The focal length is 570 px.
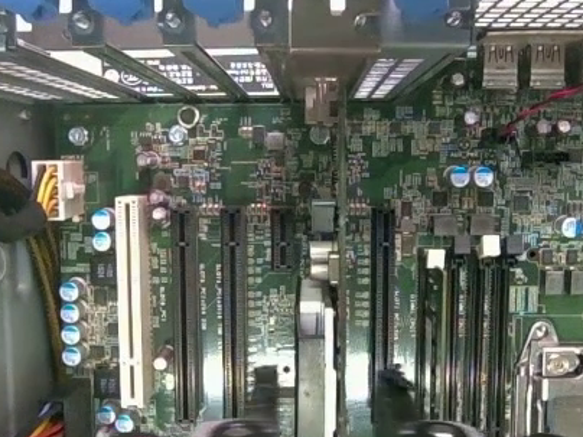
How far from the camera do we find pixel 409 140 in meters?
0.231

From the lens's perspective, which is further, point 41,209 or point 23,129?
point 23,129

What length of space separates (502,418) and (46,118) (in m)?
0.229

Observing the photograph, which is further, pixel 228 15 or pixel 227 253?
pixel 227 253

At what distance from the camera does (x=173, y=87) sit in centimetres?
20.3

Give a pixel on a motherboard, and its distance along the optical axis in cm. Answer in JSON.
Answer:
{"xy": [534, 202], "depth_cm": 23.1}

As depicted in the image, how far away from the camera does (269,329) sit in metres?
0.240

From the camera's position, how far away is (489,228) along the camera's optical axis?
229mm

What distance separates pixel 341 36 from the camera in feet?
0.408

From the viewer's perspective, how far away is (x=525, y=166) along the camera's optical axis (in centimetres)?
22.9

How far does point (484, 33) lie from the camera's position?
0.195 meters

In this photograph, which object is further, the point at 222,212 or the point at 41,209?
the point at 222,212

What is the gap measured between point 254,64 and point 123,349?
0.135m

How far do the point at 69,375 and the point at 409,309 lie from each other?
146mm

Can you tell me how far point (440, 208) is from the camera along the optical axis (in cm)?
23.2

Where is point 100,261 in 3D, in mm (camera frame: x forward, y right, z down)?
(237, -79, 18)

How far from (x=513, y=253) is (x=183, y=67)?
0.461 feet

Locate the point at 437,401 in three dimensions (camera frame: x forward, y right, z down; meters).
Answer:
(0.238, 0.062, 0.077)
